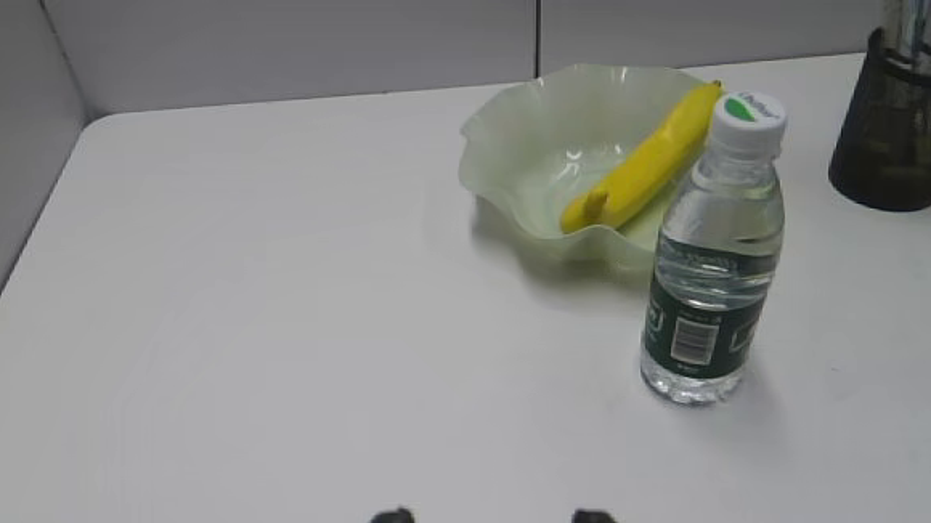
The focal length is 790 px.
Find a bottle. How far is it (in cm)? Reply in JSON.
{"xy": [719, 241], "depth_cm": 36.5}
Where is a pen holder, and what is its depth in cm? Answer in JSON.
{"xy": [909, 121], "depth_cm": 51.3}
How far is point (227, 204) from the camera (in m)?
0.599
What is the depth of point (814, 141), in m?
0.619
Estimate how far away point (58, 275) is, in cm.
55.1
